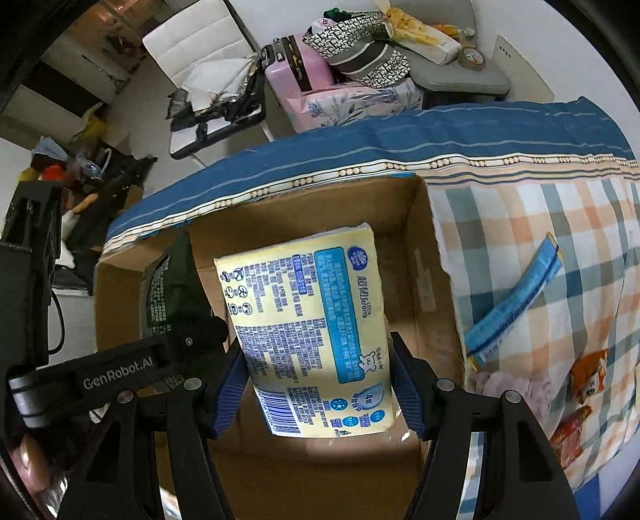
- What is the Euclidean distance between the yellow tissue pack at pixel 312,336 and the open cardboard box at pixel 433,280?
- Looks like 9.2 cm.
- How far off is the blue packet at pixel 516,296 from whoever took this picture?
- Around 18.2 cm.
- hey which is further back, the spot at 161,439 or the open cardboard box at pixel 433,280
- That would be the spot at 161,439.
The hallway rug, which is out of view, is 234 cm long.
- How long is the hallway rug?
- The hallway rug is 234 cm long.
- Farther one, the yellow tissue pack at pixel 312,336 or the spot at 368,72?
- That's the spot at 368,72.
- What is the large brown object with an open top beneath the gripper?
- It is an open cardboard box.
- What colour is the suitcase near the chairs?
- The suitcase is pink.
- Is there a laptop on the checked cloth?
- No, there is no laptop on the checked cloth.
